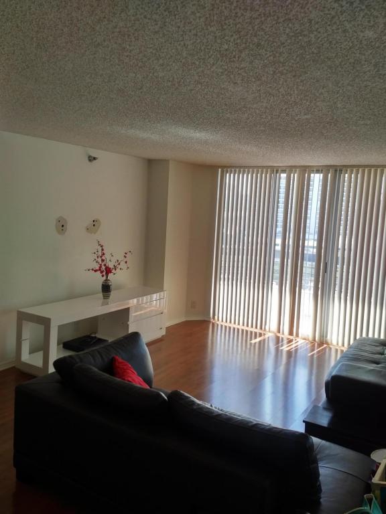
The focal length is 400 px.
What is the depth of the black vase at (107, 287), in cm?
496.3
